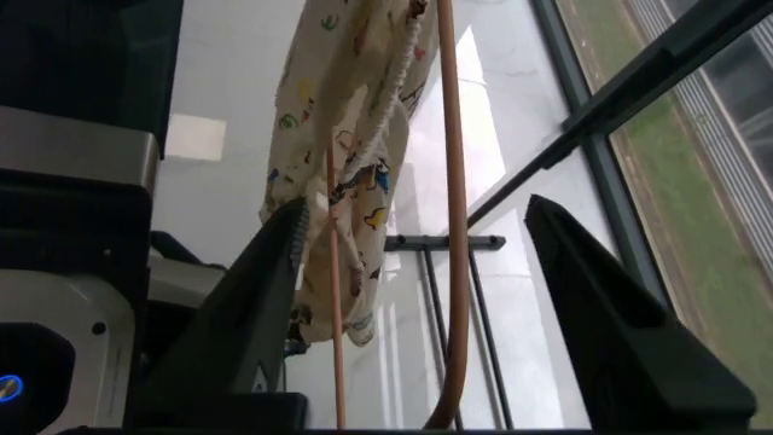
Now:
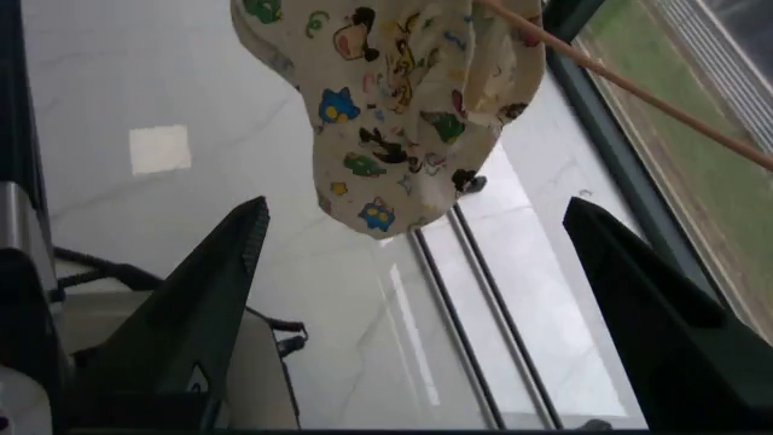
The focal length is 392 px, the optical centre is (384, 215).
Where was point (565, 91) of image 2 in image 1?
[592, 178]
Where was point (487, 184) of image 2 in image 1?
[505, 245]
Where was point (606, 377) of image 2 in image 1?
out of view
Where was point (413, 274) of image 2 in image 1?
[416, 313]
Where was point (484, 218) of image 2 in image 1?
[497, 276]
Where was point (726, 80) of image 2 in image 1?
[745, 204]
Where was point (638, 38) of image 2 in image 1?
[669, 146]
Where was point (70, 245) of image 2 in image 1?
hidden
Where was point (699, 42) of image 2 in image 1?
[726, 164]
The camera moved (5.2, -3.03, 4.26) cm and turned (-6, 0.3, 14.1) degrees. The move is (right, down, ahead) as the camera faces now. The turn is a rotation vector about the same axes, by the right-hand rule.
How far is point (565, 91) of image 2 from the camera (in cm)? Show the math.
In image 1: (592, 178)
Lens distortion: small
Without the rotation = (592, 178) rotated by (6, -0.3, -14.1) degrees = (573, 86)
Parallax in x = 573 − 565 = 8 px, too small to triangulate
Depth ≈ 140.6 cm
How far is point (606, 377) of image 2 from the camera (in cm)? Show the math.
In image 1: out of view, so can't triangulate
Depth ≈ 102.7 cm
